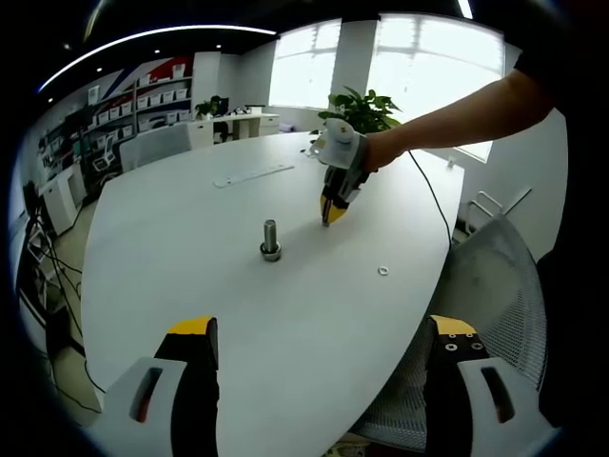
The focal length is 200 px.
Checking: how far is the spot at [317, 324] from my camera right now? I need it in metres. 0.238
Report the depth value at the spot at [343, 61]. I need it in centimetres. 228.3
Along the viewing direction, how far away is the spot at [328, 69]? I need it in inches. 99.2
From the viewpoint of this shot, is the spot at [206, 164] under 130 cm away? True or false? true
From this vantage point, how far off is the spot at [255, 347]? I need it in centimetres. 20.1
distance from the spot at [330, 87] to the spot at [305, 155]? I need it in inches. 105.8
